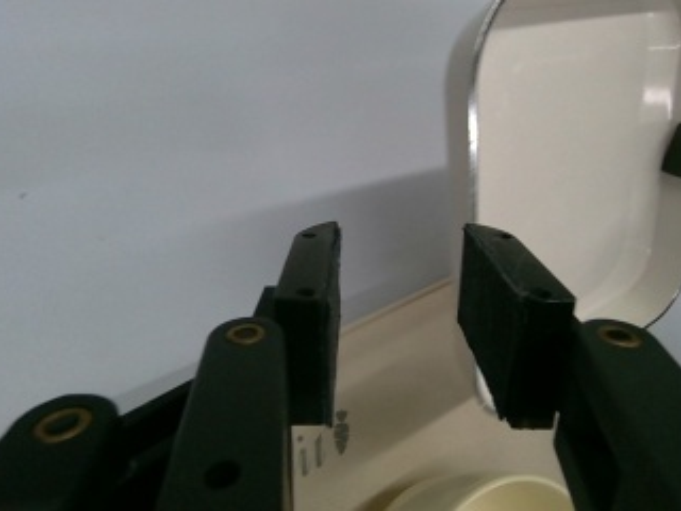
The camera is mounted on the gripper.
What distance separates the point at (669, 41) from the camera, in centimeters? 20 cm.
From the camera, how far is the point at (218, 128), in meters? It's 0.22 m away.
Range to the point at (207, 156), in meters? The depth is 0.22 m.
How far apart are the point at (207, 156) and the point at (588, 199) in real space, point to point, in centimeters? Best guess: 17 cm.
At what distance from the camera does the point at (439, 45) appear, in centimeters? 30 cm, roughly.
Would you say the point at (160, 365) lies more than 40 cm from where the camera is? Nope.
